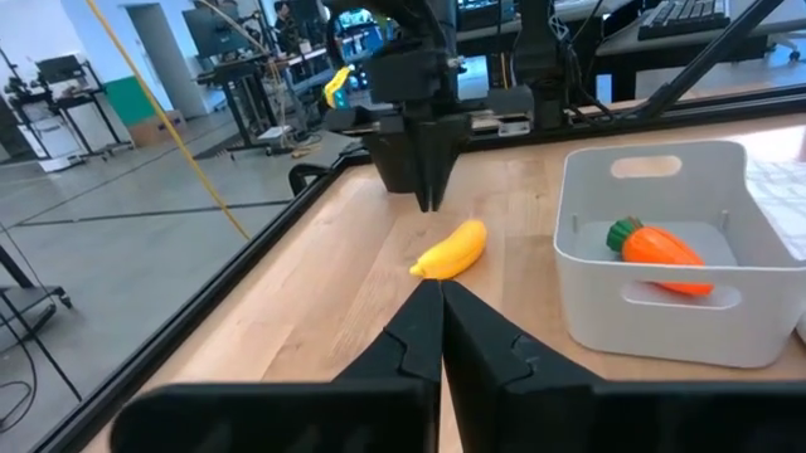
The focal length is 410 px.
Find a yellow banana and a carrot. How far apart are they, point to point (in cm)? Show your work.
Yellow banana: pixel (455, 253), depth ≈ 38.6 cm
Carrot: pixel (645, 244), depth ≈ 31.7 cm
Gap across the image ≈ 14.1 cm
Depth gap = 38.6 − 31.7 = 6.9 cm
Distance = √(gap across the image² + depth gap²) = √(14.1² + 6.9²) = 15.7 cm
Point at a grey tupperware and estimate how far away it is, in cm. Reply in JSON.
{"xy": [728, 327], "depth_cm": 23.8}
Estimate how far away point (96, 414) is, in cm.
32.0
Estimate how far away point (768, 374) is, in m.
0.241
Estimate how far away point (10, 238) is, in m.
3.522
